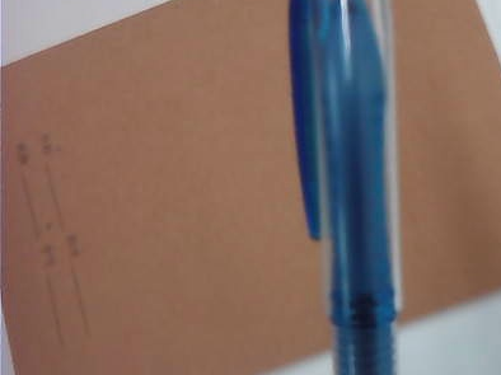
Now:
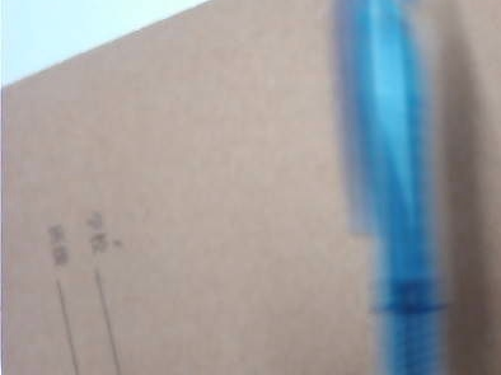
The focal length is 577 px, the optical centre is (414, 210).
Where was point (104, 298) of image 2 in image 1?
[51, 179]
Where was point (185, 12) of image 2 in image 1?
[97, 29]
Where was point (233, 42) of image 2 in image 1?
[124, 44]
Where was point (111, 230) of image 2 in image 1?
[55, 143]
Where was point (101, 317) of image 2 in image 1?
[49, 189]
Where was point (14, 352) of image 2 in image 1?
out of view
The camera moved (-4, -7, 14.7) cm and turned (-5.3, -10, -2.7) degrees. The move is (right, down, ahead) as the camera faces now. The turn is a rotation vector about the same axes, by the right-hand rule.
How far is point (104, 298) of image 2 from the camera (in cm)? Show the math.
In image 1: (51, 179)
Lens distortion: small
Corrected for the turn = (51, 179) rotated by (5.3, 10, 2.7) degrees = (179, 116)
Disparity in y = 116 − 298 = -182 px
Pixels from centre = 116 − 210 = -94 px
Depth = (focal length × move down − pixels from centre × move ahead) ÷ disparity = (577 × (-7) − (-94) × 14.7) ÷ (-182) = (-4039 − (-1381.8)) ÷ (-182) = -2657.2 ÷ (-182) = 14.6 cm
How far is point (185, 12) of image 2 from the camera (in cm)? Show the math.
In image 1: (97, 29)
Lens distortion: small
Corrected for the turn = (97, 29) rotated by (5.3, 10, 2.7) degrees = (219, -27)
Disparity in y = -27 − 12 = -39 px
Pixels from centre = -27 − 210 = -237 px
Depth = (focal length × move down − pixels from centre × move ahead) ÷ disparity = (577 × (-7) − (-237) × 14.7) ÷ (-39) = (-4039 − (-3483.9)) ÷ (-39) = -555.1 ÷ (-39) = 14.2 cm
